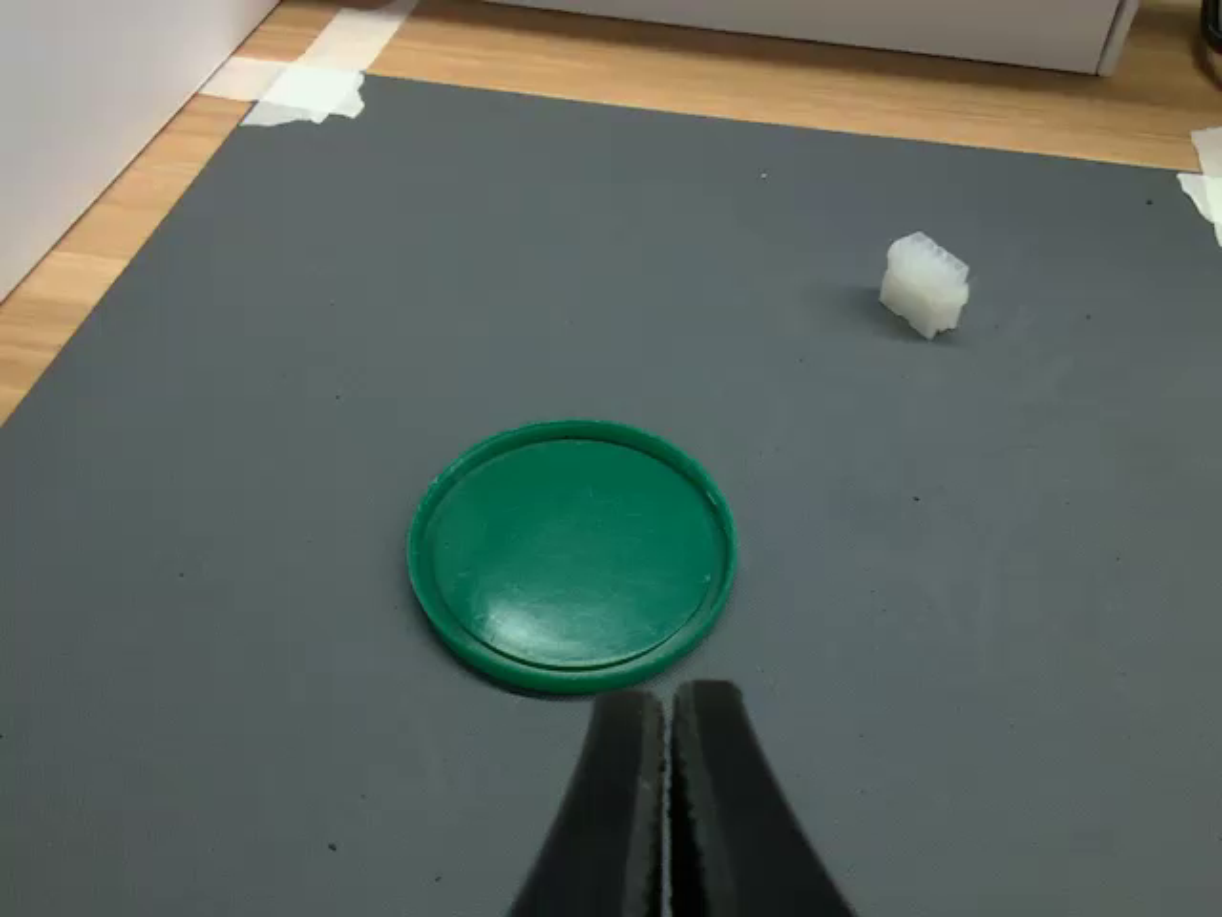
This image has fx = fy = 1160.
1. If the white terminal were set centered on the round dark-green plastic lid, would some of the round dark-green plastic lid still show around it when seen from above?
Yes
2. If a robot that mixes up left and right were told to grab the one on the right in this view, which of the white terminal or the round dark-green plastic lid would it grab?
The round dark-green plastic lid
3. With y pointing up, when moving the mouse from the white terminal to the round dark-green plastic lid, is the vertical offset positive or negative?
Negative
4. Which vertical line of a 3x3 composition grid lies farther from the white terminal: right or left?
Left
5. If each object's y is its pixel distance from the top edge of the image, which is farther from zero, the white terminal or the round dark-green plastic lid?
The round dark-green plastic lid
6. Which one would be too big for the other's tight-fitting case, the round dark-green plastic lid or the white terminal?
The round dark-green plastic lid
